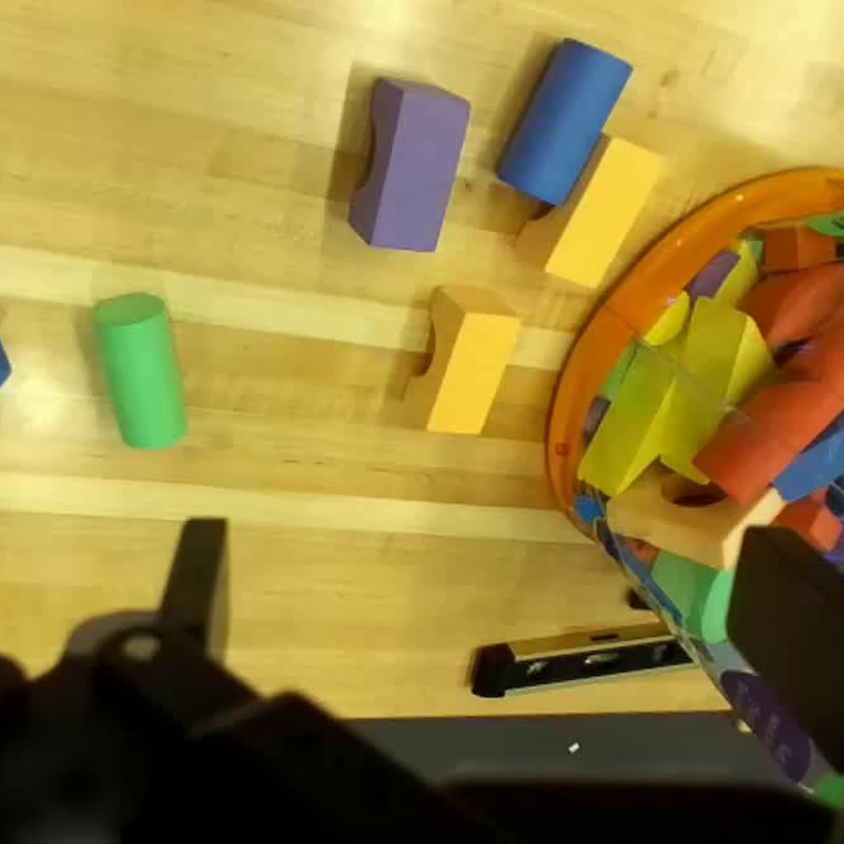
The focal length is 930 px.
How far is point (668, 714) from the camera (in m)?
0.840
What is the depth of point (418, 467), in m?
0.599
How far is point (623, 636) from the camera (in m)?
0.752
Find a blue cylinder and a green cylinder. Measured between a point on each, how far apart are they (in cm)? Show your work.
Blue cylinder: pixel (586, 77), depth ≈ 45.5 cm
Green cylinder: pixel (131, 317), depth ≈ 46.2 cm
Offset in the image plane ≈ 25.3 cm
Depth offset = 46.2 − 45.5 = 0.7 cm
Distance = √(offset in the image plane² + depth offset²) = √(25.3² + 0.7²) = 25.3 cm
